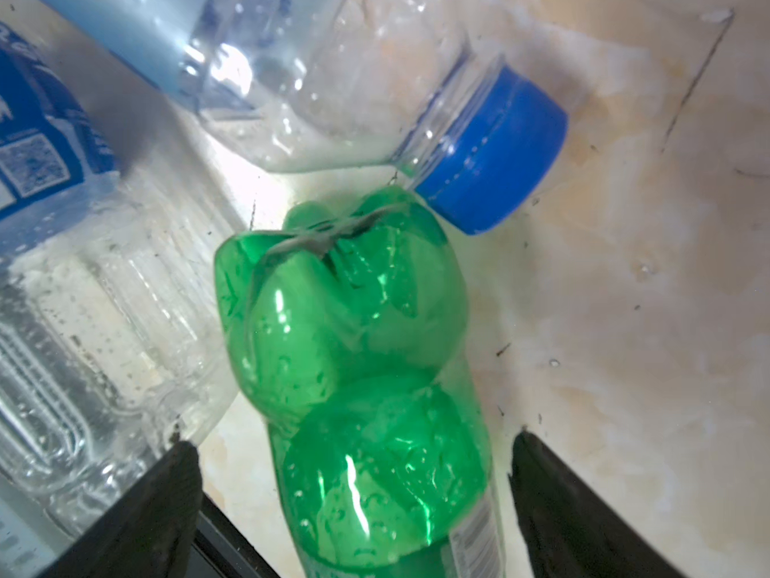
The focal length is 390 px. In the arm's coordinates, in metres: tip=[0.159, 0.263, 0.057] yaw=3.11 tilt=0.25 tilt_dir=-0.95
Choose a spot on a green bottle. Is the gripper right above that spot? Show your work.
Green bottle: pixel (341, 295)
Spot straight below the gripper: (349, 456)
Offset right in the picture ≈ -0.001 m
Offset up in the picture ≈ 0.040 m
Picture right, in the arm's axes = (cos(yaw), sin(yaw)) = (cos(3.11), sin(3.11)) = (-1.000, 0.032)
Picture up, in the arm's axes = (-sin(yaw), cos(yaw)) = (-0.032, -1.000)
Move = offset right × picture right + offset up × picture up = -0.001 × (-1.000, 0.032) + 0.040 × (-0.032, -1.000) = (0.000, -0.040) m
Goal = tip + move = (0.159, 0.263) + (0.000, -0.040) = (0.159, 0.223) m
Length of the move = √(0.000² + (-0.040)²) = 0.040 m
Lined up (within 0.02 m)? 0.040 ≥ 0.02, so no
